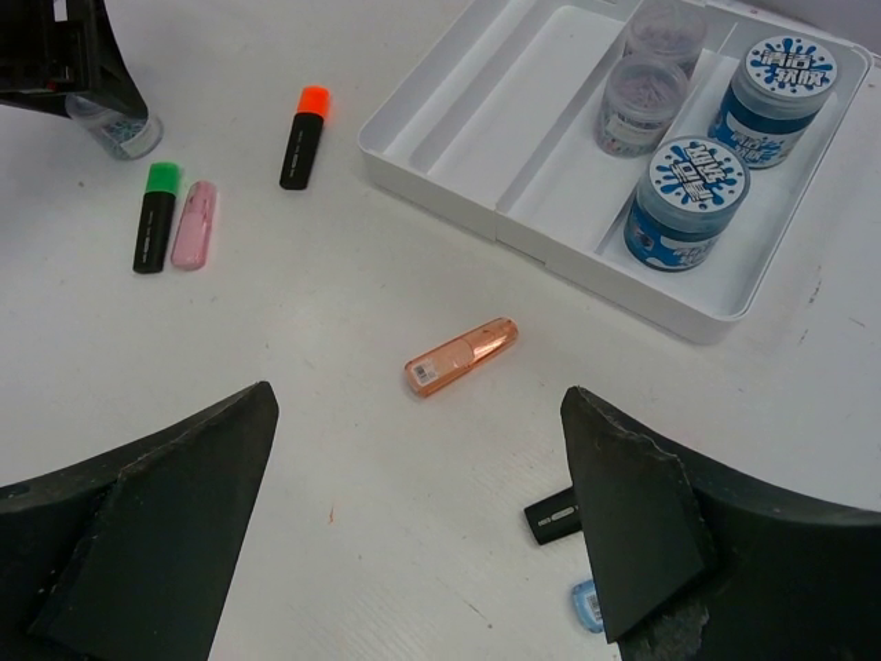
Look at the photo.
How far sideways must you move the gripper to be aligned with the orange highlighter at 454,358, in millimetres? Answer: Right: 15 mm.
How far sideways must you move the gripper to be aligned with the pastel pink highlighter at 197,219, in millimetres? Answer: Left: 200 mm.
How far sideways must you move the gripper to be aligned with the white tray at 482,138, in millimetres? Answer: Right: 39 mm.
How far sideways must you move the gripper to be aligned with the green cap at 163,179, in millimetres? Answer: Left: 239 mm.
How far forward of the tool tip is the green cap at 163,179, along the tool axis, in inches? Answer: About 12.6 in.
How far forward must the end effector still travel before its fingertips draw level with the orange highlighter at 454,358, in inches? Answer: About 5.7 in.
